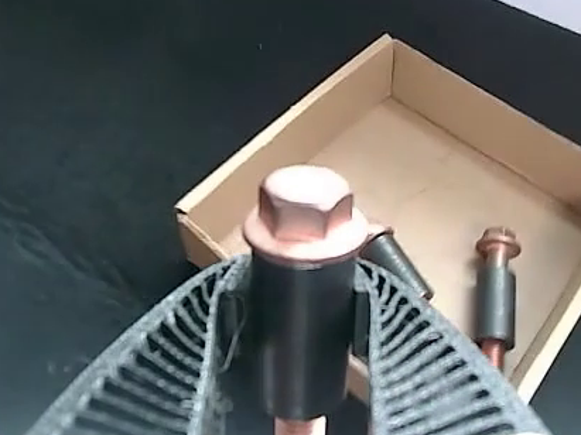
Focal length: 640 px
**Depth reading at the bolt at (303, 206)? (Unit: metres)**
0.113 m

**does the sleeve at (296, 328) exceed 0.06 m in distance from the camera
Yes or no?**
yes

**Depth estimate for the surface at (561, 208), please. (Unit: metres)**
0.325 m

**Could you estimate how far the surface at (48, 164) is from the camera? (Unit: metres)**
0.336 m

